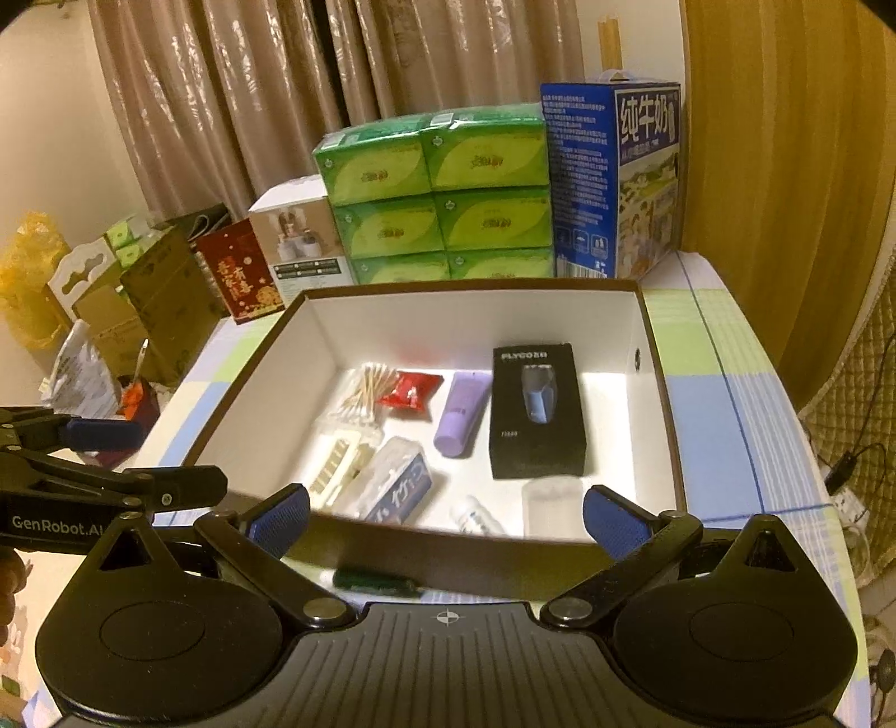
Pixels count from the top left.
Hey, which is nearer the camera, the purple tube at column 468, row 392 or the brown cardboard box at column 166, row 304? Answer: the purple tube
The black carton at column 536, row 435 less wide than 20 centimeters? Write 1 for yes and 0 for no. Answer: 1
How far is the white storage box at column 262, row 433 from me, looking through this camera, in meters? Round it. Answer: about 0.36 meters
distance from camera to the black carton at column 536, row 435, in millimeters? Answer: about 327 millimeters
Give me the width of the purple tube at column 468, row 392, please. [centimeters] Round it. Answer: about 3 centimeters
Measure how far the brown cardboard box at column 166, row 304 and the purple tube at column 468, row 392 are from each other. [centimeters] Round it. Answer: about 111 centimeters
